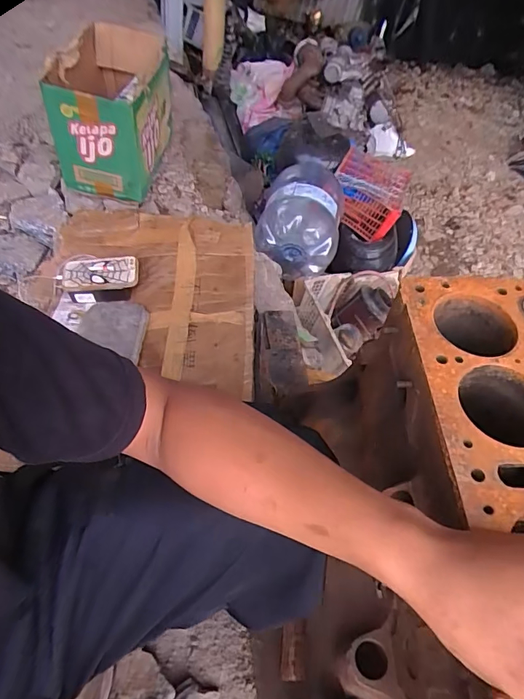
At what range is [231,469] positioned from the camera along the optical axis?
1.070ft

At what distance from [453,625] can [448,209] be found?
2414 mm

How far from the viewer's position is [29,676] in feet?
1.239

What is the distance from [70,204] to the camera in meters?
1.079

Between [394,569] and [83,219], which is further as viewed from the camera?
[83,219]

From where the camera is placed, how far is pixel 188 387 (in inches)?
15.53

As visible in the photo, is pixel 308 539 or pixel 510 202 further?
pixel 510 202

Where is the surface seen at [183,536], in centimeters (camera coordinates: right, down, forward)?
(-7.4, 17.6, 41.2)

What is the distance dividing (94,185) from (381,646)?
3.362ft

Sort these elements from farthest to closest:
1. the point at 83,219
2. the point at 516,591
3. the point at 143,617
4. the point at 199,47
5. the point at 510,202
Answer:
the point at 510,202 → the point at 199,47 → the point at 83,219 → the point at 143,617 → the point at 516,591

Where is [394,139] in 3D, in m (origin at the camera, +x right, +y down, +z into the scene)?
(0.684, -1.081, 2.251)

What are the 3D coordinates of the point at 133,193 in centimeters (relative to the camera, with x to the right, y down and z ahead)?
(-30.8, -37.4, 104.8)

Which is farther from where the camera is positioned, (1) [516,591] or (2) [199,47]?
(2) [199,47]

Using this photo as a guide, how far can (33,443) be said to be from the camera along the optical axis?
297 millimetres

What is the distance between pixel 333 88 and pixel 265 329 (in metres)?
1.090

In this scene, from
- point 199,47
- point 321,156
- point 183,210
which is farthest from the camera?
point 199,47

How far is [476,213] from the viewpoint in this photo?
2278 mm

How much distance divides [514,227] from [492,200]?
0.850 ft

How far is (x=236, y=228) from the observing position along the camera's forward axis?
1029 mm

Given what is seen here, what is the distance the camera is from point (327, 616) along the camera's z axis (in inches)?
20.07

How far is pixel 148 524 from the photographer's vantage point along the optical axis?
412mm

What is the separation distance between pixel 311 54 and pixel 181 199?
782 millimetres

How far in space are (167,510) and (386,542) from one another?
0.731 ft
